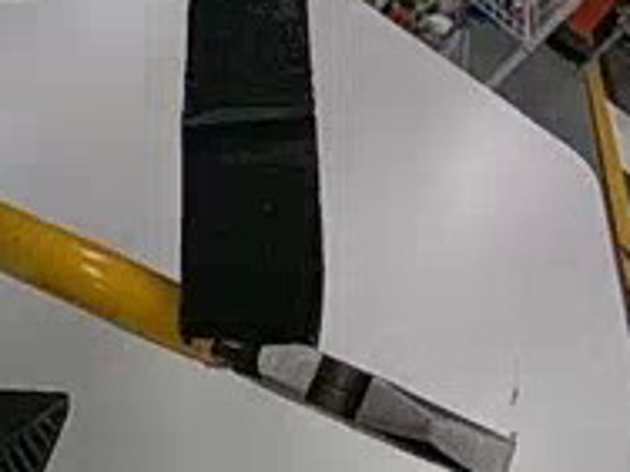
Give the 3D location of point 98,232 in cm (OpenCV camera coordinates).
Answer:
(-11.7, -0.2, 39.7)

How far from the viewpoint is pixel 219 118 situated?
14.4 centimetres

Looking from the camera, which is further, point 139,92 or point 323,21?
point 323,21

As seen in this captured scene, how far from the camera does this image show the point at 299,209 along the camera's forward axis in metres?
0.142

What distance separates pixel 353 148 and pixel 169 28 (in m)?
0.169

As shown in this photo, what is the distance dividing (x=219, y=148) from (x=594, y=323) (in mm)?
551

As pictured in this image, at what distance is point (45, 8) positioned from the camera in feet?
1.567

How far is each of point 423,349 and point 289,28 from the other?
13.97 inches

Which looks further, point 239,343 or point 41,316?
point 41,316

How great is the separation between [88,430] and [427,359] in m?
0.229

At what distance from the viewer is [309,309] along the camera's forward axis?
143 millimetres

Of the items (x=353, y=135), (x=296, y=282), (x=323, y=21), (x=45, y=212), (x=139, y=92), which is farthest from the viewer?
(x=323, y=21)

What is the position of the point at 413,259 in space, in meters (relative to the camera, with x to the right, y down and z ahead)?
(0.073, 0.016, 0.537)

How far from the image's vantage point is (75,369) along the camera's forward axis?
0.346 metres

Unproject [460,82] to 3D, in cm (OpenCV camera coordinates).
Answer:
(15.5, -16.5, 76.2)

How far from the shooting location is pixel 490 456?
0.490 ft

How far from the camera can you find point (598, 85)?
335.9 cm

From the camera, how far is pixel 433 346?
493mm

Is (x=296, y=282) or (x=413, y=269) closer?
(x=296, y=282)

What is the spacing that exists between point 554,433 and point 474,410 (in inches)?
2.91

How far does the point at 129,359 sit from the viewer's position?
364 mm

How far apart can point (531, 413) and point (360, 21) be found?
41.3 centimetres

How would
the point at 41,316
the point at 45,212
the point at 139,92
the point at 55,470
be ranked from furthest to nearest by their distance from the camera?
the point at 139,92 > the point at 45,212 > the point at 41,316 > the point at 55,470
